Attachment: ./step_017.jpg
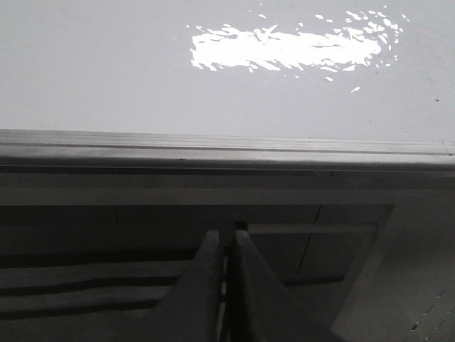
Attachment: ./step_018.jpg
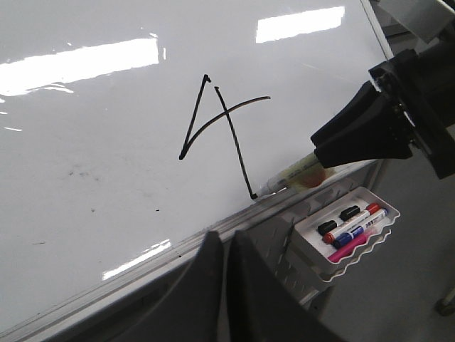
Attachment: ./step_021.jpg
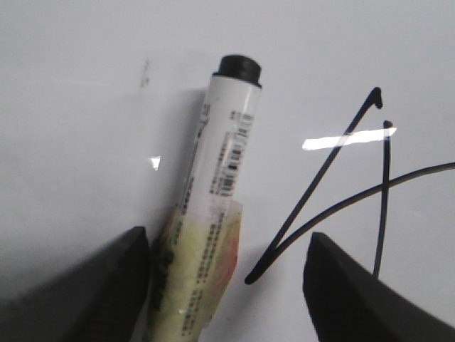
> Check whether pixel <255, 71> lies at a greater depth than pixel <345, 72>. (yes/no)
no
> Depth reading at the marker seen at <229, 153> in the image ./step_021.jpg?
98 mm
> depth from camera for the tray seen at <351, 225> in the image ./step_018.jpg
590 mm
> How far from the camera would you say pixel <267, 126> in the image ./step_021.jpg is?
124 mm
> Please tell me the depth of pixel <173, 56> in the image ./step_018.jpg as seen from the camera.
357 mm
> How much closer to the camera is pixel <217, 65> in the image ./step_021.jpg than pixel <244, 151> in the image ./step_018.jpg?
261 mm
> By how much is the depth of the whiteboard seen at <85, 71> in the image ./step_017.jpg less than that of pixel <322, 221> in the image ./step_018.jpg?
358 mm
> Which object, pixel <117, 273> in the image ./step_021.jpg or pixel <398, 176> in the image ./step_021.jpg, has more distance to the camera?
pixel <398, 176> in the image ./step_021.jpg
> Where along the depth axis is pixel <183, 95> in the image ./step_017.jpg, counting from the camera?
245 mm
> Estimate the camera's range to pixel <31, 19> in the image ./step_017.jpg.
237 mm
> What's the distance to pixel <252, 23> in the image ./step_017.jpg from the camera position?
263 mm
